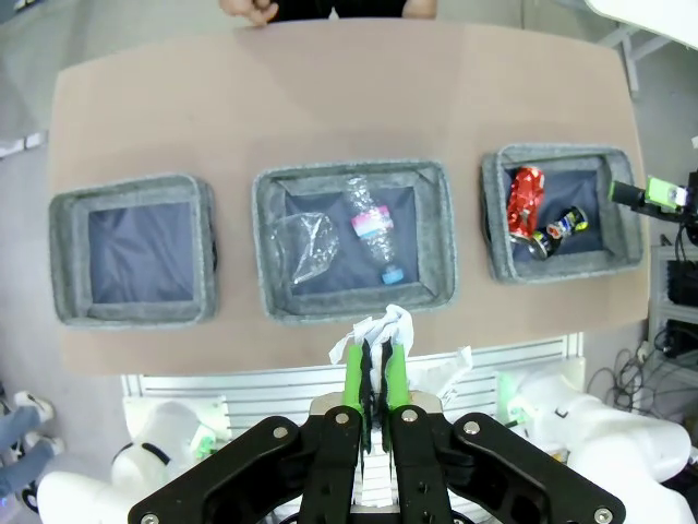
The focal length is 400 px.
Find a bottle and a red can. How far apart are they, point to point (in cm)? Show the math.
Bottle: pixel (372, 221), depth ~ 57.7 cm
Red can: pixel (529, 180), depth ~ 59.2 cm
Offset in the image plane ~ 26.9 cm
Depth offset = 59.2 - 57.7 = 1.5 cm
Straight-line distance = sqrt(offset in the image plane**2 + depth offset**2) = sqrt(26.9**2 + 1.5**2) = 26.9 cm
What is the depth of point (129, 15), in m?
1.420
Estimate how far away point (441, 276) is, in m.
0.608
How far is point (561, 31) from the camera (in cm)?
154.6
